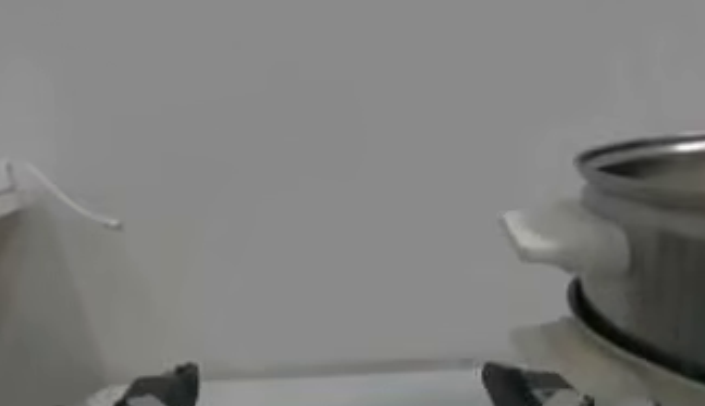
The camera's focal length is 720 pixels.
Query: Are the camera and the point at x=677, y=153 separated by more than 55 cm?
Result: No.
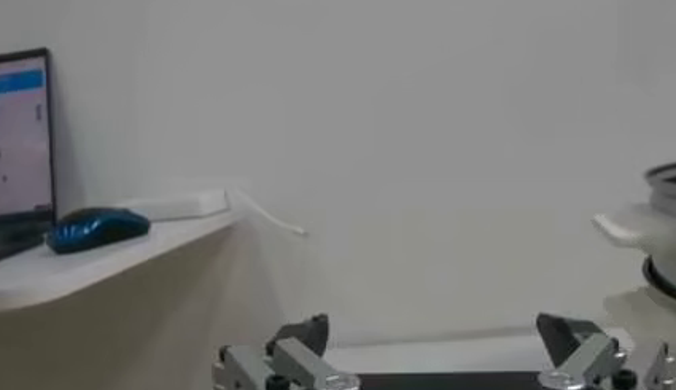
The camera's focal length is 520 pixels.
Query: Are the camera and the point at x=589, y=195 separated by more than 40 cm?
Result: Yes.
